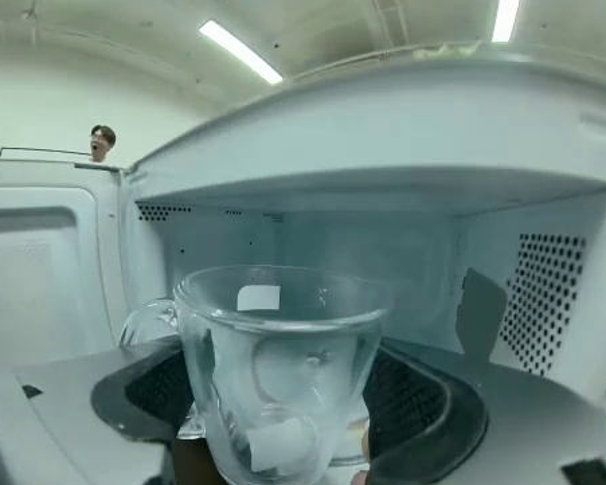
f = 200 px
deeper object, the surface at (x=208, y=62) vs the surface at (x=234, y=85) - the surface at (x=234, y=85)
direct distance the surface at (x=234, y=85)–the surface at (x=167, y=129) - 1.4 meters
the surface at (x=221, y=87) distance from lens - 2.6 meters
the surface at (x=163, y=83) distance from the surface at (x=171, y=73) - 0.2 meters
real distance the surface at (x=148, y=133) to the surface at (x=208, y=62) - 1.4 meters
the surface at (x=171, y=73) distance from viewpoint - 2.0 meters
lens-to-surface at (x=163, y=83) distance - 2.1 meters
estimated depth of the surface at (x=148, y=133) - 2.2 meters
